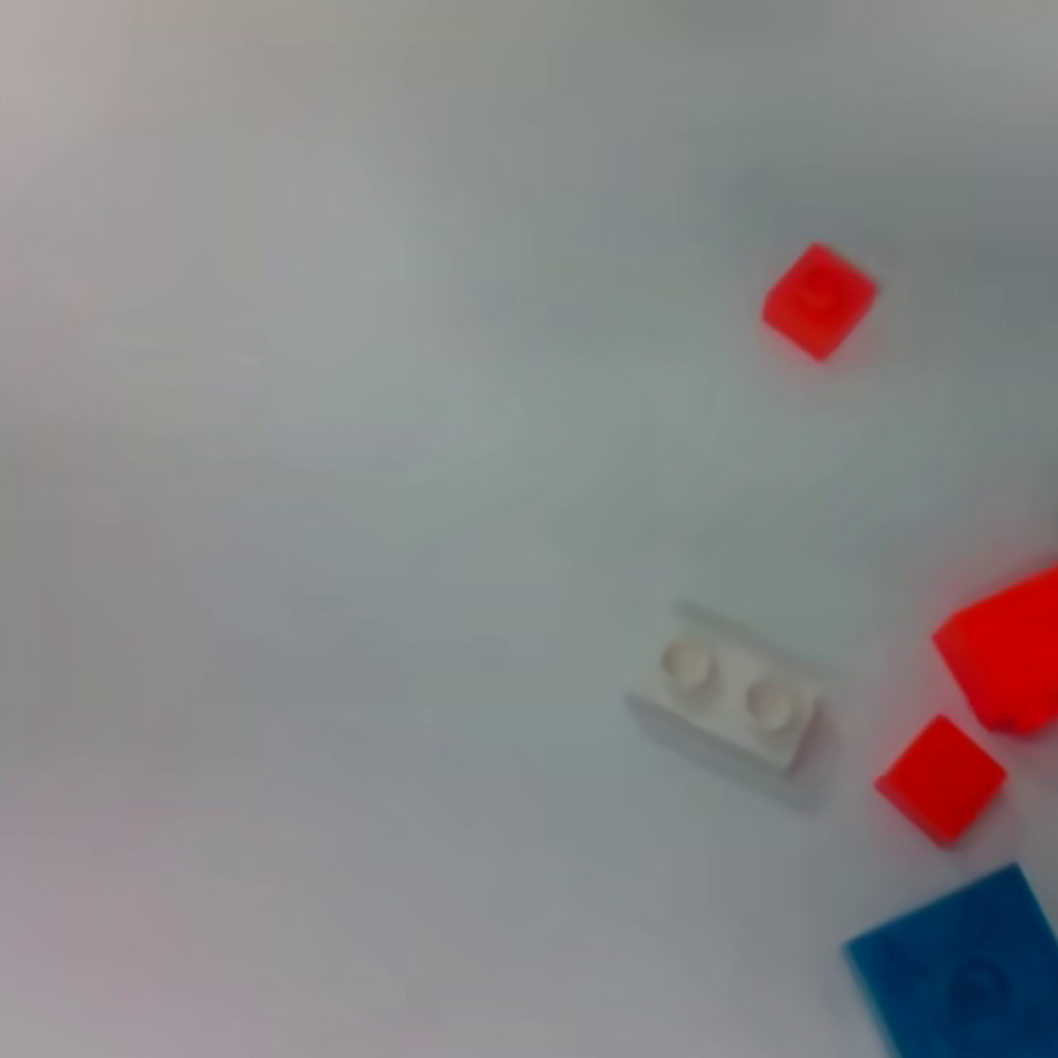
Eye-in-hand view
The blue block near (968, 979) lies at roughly 216 mm from the camera.
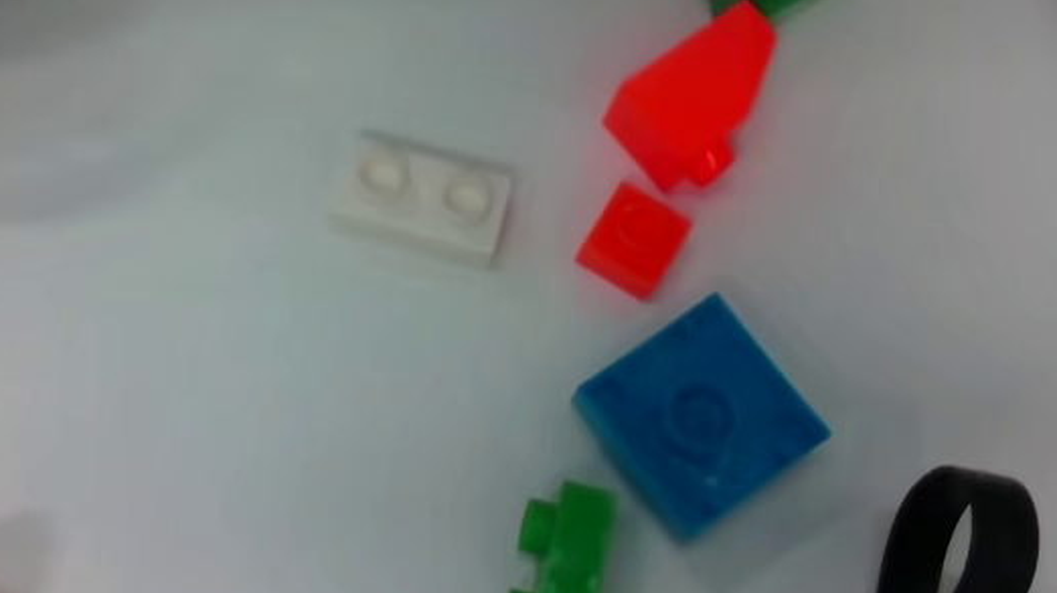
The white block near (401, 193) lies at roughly 227 mm from the camera.
